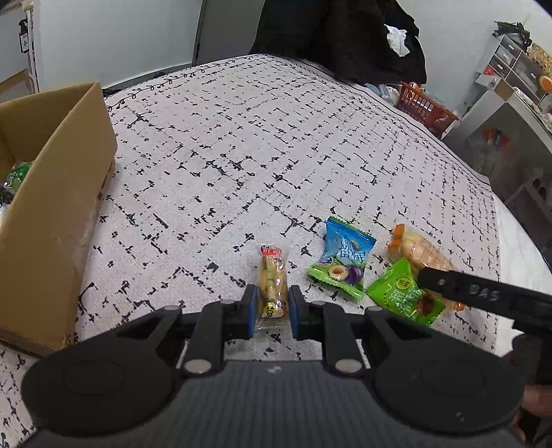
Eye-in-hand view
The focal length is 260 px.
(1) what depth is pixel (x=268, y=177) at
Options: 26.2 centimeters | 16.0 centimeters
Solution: 26.2 centimeters
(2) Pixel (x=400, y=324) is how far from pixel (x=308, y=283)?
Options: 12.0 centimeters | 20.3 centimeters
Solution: 12.0 centimeters
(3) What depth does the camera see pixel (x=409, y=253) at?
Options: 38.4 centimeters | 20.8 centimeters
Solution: 20.8 centimeters
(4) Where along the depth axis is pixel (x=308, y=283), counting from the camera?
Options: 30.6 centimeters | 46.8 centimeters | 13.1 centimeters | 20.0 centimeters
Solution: 20.0 centimeters
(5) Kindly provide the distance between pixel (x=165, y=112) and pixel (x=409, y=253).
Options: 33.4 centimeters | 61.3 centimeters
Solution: 33.4 centimeters
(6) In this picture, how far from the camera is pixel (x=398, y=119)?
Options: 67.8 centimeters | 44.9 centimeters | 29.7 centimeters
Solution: 44.9 centimeters
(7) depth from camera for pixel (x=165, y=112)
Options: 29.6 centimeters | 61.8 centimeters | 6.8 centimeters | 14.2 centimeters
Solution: 29.6 centimeters
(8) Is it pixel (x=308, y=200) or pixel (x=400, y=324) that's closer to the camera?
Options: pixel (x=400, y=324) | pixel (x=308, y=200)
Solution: pixel (x=400, y=324)
